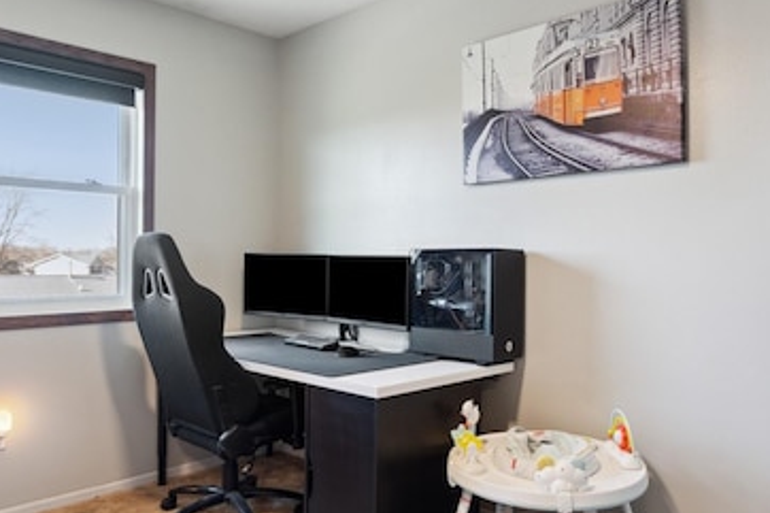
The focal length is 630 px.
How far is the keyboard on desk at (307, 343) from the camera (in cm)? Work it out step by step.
Edges: (284, 339), (337, 346)
Actual span ≈ 26.4 cm
Span in pixels = √((337 − 284)² + (346 − 339)²) = 53 px
Distance = focal length × actual span / span in pixels = 630 × 26.4 / 53 = 313.8 cm
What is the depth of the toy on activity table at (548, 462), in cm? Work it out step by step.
Edges: (504, 440), (600, 470)
Actual span ≈ 32.4 cm
Span in pixels = √((600 − 504)² + (470 − 440)²) = 101 px
Distance = focal length × actual span / span in pixels = 630 × 32.4 / 101 = 202.1 cm
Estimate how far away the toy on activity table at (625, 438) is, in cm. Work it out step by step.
Edges: (615, 408), (635, 468)
Actual span ≈ 20.1 cm
Span in pixels = √((635 − 615)² + (468 − 408)²) = 63 px
Distance = focal length × actual span / span in pixels = 630 × 20.1 / 63 = 201.0 cm
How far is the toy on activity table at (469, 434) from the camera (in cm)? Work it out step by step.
Edges: (466, 400), (473, 461)
Actual span ≈ 20.8 cm
Span in pixels = √((473 − 466)² + (461 − 400)²) = 61 px
Distance = focal length × actual span / span in pixels = 630 × 20.8 / 61 = 214.8 cm
